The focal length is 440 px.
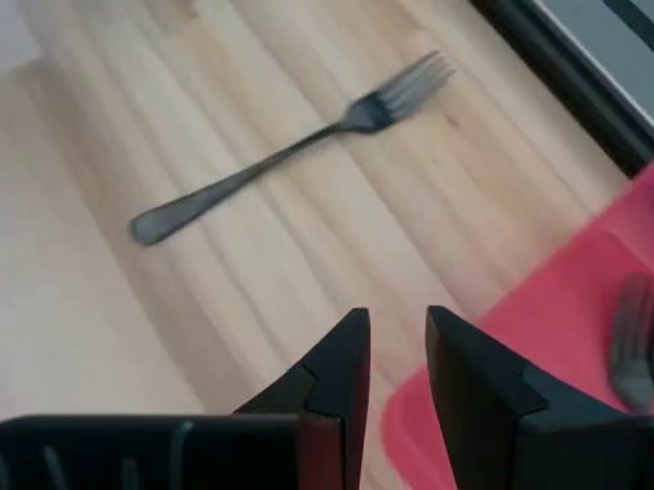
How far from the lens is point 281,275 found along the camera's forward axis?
9.76 inches

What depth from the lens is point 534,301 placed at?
0.234m

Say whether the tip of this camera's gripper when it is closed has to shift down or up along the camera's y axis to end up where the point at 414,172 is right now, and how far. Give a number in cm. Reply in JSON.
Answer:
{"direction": "up", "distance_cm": 6.3}

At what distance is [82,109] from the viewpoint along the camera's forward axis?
0.285 meters

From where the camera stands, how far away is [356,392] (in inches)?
2.86

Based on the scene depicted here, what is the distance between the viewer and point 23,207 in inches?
10.60

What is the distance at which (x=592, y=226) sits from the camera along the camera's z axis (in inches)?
9.49

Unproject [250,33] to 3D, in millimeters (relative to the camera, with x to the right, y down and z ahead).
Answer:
(-50, -139, 294)

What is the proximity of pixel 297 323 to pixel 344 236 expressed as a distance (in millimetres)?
55

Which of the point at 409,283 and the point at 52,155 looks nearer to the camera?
the point at 409,283

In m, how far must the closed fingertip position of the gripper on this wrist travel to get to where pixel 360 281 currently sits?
0.136

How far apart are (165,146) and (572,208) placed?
24.6 centimetres

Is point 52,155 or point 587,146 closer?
point 587,146

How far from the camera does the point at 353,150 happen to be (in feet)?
0.873

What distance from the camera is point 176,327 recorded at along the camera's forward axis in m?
0.244

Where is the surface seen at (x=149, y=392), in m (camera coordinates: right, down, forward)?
(-0.092, 0.077, 0.235)

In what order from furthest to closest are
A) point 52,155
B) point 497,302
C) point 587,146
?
point 52,155 → point 587,146 → point 497,302

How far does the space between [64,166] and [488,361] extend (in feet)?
0.920

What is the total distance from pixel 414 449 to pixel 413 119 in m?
0.189

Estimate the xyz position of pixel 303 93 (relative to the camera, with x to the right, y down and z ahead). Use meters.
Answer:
(-0.014, -0.095, 0.279)

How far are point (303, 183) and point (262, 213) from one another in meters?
0.030

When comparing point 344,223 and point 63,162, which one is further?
point 63,162

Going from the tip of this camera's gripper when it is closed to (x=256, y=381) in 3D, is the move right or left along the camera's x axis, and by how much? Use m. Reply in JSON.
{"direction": "left", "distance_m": 0.055}

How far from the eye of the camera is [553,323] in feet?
0.755

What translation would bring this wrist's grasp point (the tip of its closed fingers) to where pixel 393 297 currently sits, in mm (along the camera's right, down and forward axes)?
(18, 9, 132)

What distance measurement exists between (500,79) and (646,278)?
0.483 ft

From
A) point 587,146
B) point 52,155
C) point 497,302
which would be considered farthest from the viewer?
point 52,155
